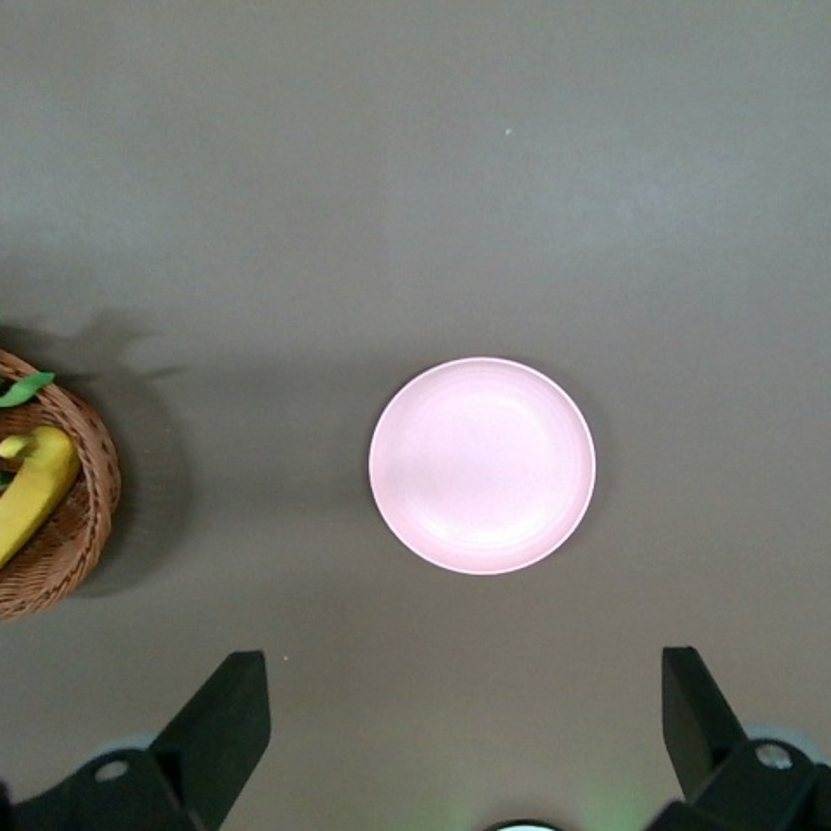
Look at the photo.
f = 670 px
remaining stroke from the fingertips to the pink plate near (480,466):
17.2 inches
